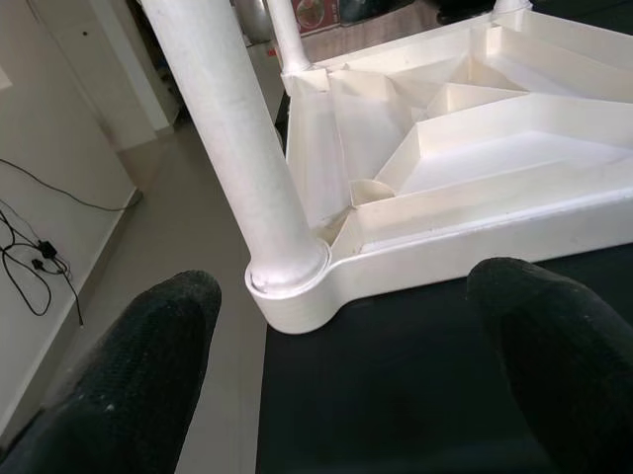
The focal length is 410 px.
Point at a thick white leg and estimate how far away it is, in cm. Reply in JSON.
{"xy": [199, 35], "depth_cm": 15.7}
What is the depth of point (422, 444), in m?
0.18
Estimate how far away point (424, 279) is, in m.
0.25
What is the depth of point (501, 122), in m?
0.37
